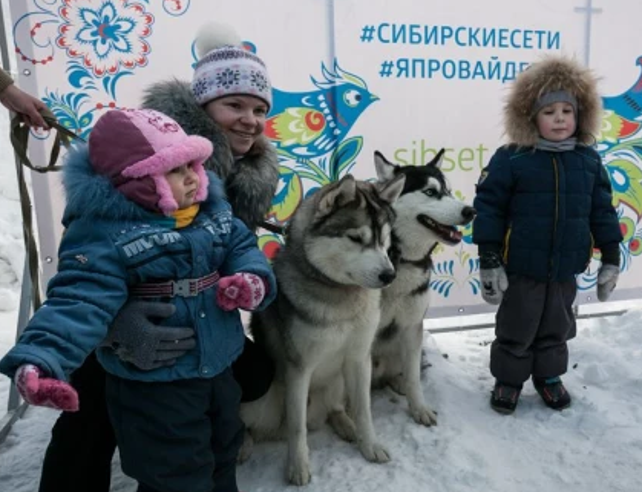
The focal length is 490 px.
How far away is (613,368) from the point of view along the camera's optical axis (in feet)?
9.16

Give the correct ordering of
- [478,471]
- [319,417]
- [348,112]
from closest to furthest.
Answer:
[478,471], [319,417], [348,112]

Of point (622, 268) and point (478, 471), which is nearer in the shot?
point (478, 471)

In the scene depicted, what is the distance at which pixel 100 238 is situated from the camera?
4.46ft

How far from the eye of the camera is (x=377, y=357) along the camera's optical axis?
8.47 feet

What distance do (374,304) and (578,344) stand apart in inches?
74.2

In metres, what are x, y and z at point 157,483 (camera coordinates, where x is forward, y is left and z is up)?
(1.42, 0.47, -0.68)

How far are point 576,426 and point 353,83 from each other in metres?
2.22

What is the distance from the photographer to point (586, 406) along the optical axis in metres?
2.45

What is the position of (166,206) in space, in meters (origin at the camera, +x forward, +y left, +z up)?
(1.37, 0.43, 0.11)

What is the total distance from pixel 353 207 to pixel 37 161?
1989 mm

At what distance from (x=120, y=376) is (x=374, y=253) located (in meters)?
0.95

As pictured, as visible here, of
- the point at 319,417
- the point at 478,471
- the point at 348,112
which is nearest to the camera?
the point at 478,471

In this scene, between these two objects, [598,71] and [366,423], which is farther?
[598,71]

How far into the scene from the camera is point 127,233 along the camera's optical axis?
1363mm

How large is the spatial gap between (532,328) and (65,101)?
2749 millimetres

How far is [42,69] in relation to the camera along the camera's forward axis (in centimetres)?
268

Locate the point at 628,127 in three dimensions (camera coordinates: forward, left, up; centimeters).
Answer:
(332, -213, 81)

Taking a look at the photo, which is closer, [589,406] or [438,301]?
[589,406]

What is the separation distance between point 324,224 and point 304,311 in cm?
35

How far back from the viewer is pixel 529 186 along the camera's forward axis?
91.5 inches

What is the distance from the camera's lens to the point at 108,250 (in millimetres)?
1328

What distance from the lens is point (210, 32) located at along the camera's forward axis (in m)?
2.10
